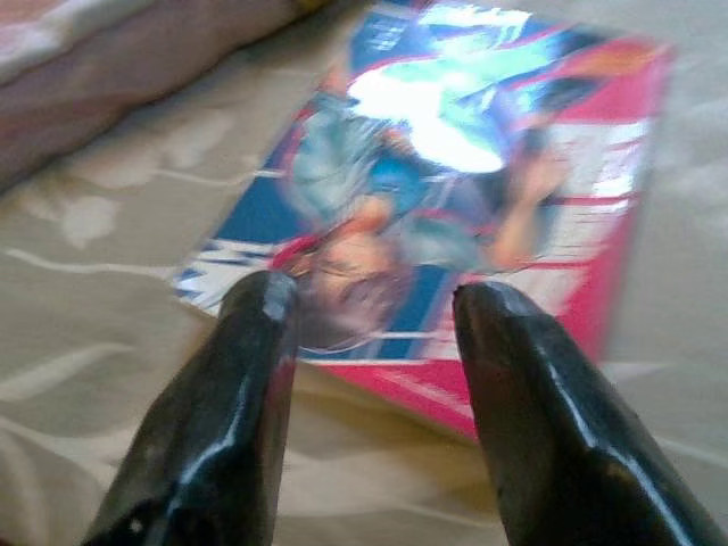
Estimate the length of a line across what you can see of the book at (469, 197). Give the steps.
True size ≈ 15.7 cm
Endpoints: (295, 116), (621, 268)
Apparent size = √((621 − 295)² + (268 − 116)²) = 360 px
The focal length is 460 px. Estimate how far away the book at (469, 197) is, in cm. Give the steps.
Depth = focal length × true size ÷ apparent size = 460 × 15.7 ÷ 360 = 20.1 cm
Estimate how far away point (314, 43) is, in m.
0.249
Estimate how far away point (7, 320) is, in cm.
19.6
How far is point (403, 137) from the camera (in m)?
0.205
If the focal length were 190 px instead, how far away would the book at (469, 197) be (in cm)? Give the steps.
Depth = focal length × true size ÷ apparent size = 190 × 15.7 ÷ 360 = 8.3 cm
